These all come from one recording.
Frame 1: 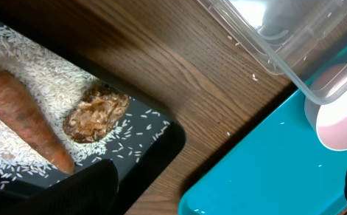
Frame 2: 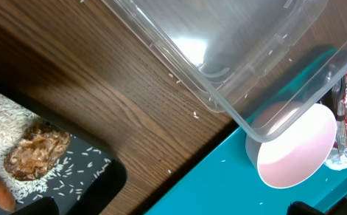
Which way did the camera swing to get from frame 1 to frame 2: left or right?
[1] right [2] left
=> 1
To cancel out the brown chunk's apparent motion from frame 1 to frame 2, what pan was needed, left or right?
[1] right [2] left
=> 2
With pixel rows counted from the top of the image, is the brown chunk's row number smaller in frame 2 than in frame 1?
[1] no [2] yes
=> 1
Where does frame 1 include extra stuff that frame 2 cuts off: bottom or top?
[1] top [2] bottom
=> 2
